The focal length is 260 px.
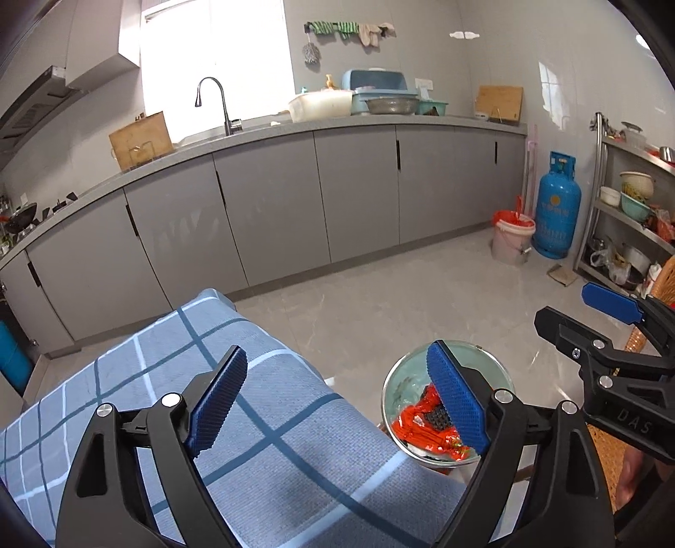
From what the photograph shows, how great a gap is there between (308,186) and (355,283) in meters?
0.53

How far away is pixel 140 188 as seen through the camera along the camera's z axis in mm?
807

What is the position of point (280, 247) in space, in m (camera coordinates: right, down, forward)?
(-0.248, -0.135, 1.186)

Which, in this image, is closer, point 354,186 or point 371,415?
point 371,415

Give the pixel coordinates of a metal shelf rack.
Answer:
[636, 226]

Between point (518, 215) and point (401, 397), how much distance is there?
1230 mm

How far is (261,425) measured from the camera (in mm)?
239

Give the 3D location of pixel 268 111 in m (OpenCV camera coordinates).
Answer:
(-0.403, -1.006, 1.320)

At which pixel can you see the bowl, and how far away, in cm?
[405,380], 44.3 cm

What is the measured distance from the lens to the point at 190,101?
111.7cm

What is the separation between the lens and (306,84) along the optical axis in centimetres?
128.5

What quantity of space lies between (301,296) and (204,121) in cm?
119.8

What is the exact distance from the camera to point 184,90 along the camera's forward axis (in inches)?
41.87

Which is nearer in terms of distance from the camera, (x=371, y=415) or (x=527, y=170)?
(x=371, y=415)

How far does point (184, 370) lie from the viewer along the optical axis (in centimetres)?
30.7

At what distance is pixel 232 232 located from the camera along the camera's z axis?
1063mm

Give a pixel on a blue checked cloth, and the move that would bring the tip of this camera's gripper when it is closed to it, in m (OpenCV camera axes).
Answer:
[261,455], offset (-0.073, 0.145, 0.078)

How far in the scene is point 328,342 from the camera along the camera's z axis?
3.276ft

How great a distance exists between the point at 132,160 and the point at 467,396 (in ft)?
5.41
